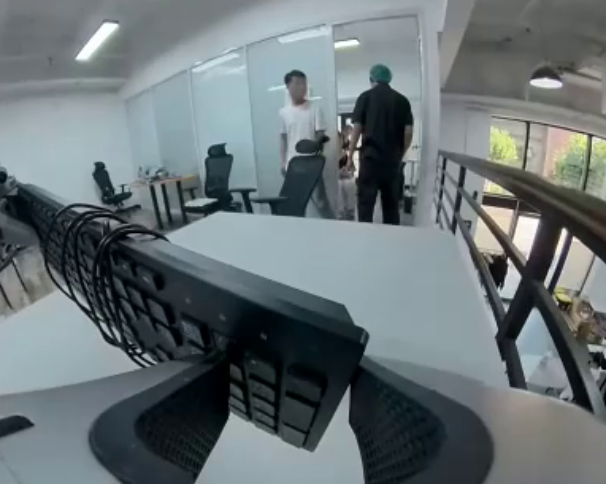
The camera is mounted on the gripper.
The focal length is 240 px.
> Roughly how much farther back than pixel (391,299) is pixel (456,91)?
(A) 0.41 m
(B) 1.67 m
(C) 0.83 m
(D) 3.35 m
D
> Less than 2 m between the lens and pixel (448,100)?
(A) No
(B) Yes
A
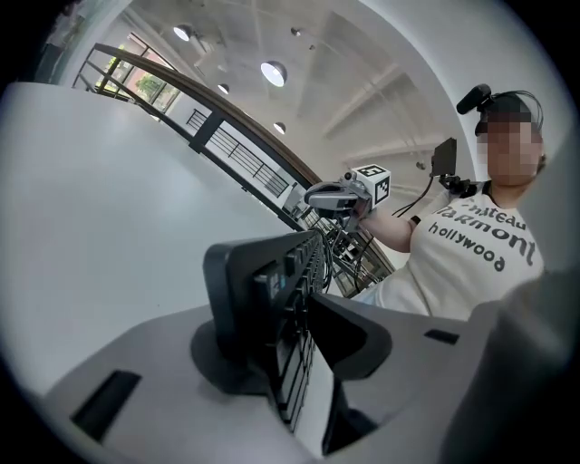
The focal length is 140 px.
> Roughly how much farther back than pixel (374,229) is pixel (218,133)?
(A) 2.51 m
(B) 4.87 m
B
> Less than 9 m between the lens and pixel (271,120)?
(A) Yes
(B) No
A
